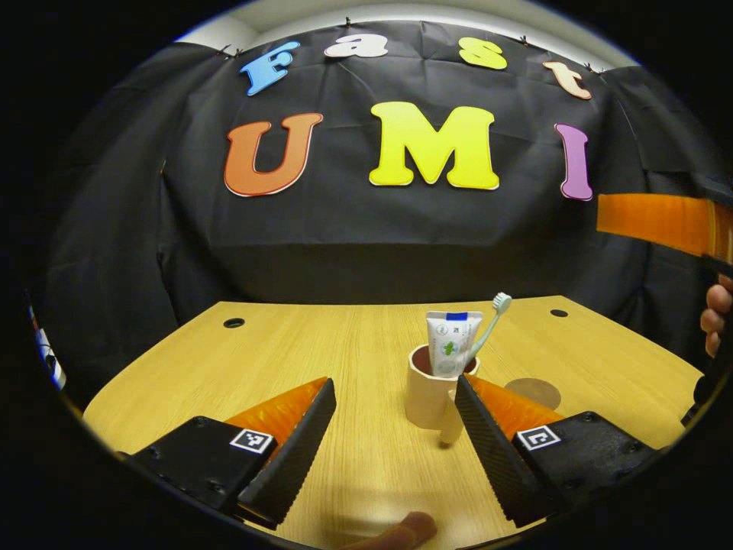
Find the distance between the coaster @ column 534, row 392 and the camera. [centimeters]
The distance between the lens and the coaster @ column 534, row 392 is 23.6 cm.

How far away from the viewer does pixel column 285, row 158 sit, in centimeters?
From where the picture was taken, pixel column 285, row 158 is about 54.1 cm away.

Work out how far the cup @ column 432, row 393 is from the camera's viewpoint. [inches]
The distance from the camera to the cup @ column 432, row 393 is 7.7 in.

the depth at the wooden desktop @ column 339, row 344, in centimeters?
The distance from the camera to the wooden desktop @ column 339, row 344 is 41.7 cm.

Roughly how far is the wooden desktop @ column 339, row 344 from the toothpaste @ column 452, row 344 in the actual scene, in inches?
The 3D distance between the wooden desktop @ column 339, row 344 and the toothpaste @ column 452, row 344 comes to 11.0 in.

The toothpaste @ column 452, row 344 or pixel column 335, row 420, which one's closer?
Of pixel column 335, row 420 and the toothpaste @ column 452, row 344, the one in front from the camera's view is the toothpaste @ column 452, row 344.

